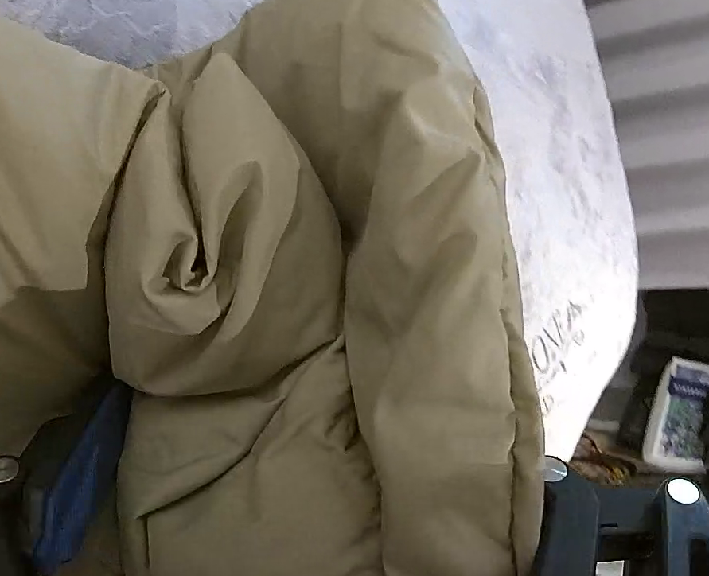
[INFO] deeper object, the spot at (249, 288) vs the spot at (485, 42): spot at (485, 42)
[INFO] the spot at (253, 352) depth value (centimeters): 10.5
[INFO] the spot at (533, 28) distance from lens (centimeters): 48.6
